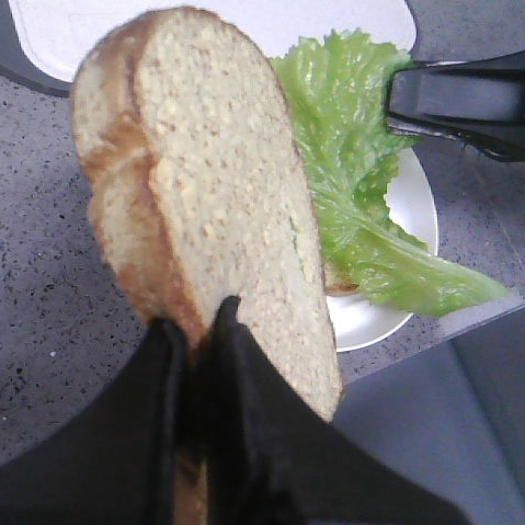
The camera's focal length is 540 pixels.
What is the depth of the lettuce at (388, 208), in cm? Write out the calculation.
True size ≈ 16.0 cm
Edge pixels: (318, 42), (433, 314)
Size in the image = √((433 - 318)² + (314 - 42)²) = 295 px
Distance = focal length · true size / size in the image = 540 · 16.0 / 295 = 29.3 cm
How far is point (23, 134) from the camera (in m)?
0.29
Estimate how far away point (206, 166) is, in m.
0.13
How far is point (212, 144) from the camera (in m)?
0.13
